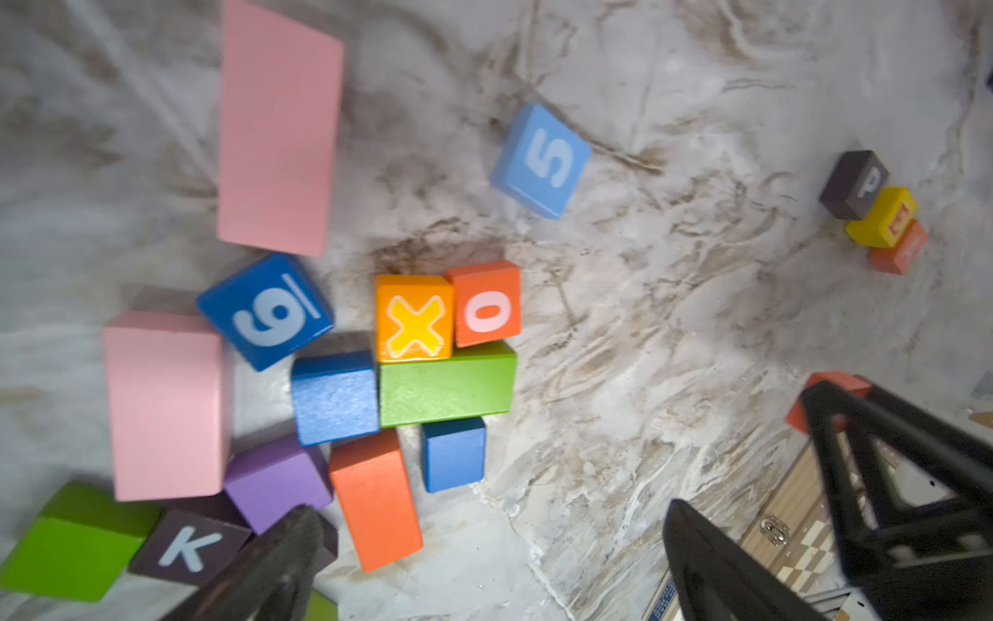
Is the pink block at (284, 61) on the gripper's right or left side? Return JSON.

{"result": "left"}

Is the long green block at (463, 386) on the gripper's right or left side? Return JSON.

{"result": "left"}

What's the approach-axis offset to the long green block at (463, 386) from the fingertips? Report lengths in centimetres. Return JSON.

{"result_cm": 6.1}

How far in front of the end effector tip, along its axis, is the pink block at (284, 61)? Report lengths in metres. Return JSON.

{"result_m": 0.056}

